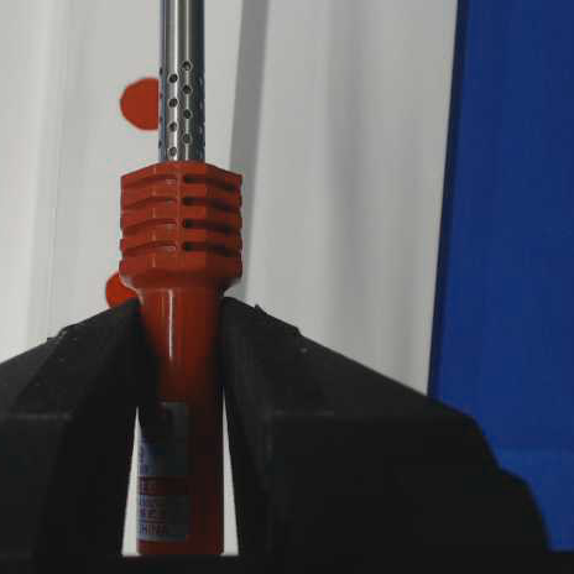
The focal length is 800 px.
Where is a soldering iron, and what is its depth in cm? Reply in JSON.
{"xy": [179, 291], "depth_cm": 15.0}
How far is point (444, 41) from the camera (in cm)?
29.7
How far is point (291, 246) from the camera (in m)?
0.288
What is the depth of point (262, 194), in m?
0.286
